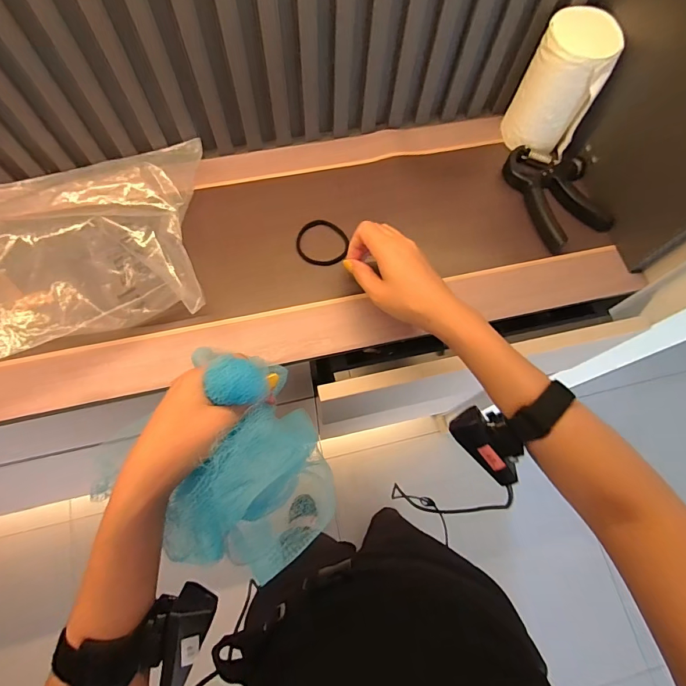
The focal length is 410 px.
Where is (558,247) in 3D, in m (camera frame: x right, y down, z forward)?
(0.250, -0.111, 0.477)

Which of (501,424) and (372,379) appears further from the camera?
(372,379)

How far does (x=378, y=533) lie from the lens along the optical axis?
1.155 metres

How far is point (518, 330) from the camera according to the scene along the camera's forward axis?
1.896 feet

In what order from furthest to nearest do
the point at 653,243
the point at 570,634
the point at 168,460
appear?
1. the point at 570,634
2. the point at 653,243
3. the point at 168,460

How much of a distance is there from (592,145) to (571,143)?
2.4 cm

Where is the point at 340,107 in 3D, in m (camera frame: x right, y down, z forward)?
(-0.002, -0.287, 0.503)

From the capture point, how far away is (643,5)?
0.429 meters

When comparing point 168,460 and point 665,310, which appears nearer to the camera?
point 168,460

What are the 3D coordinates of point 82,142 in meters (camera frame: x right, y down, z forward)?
(-0.294, -0.227, 0.465)

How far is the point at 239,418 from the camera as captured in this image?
1.026 ft

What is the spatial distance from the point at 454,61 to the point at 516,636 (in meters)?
0.621

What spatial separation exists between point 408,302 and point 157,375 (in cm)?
27.4

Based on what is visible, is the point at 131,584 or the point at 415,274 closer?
the point at 131,584

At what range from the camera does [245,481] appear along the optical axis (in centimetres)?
31.5

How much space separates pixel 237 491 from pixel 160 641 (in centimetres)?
11.5

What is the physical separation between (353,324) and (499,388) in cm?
17.6

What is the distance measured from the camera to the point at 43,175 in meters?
0.488

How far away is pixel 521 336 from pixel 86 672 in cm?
56.9

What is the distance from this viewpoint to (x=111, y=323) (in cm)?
43.6

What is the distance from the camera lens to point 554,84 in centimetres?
44.5

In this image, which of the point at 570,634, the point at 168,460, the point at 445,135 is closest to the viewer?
the point at 168,460

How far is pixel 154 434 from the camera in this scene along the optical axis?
0.951 ft
